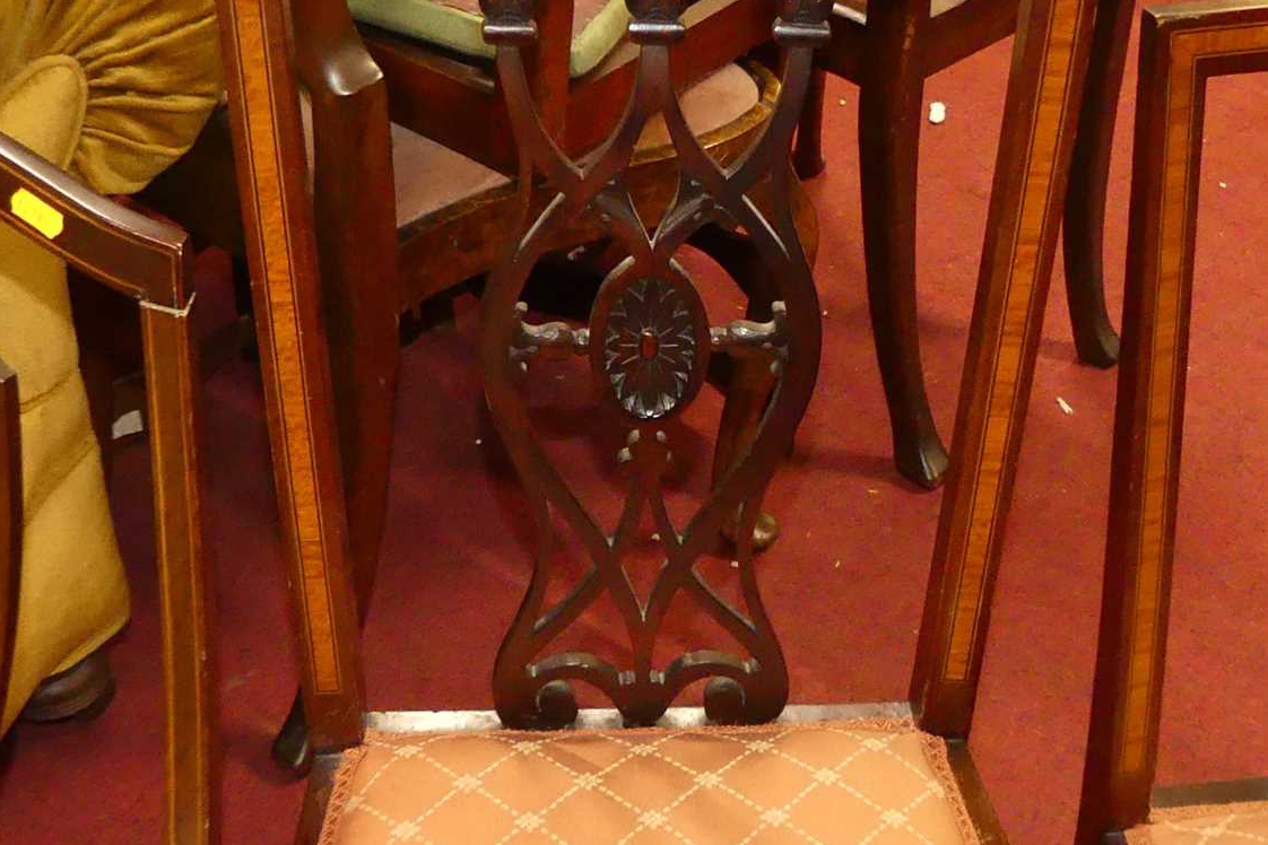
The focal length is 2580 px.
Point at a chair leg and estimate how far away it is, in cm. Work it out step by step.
Pixel: (895, 260)
Edge pixels: (885, 67), (912, 480)
Span in pixels = √((912 − 885)² + (480 − 67)²) = 414 px
Physical span ≈ 33.0 cm
Depth = focal length × physical span ÷ span in pixels = 2580 × 33.0 ÷ 414 = 205.7 cm
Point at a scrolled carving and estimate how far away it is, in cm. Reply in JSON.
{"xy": [644, 368], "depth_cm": 141.7}
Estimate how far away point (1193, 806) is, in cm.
147.6
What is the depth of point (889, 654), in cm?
202.7
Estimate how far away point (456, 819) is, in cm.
143.2
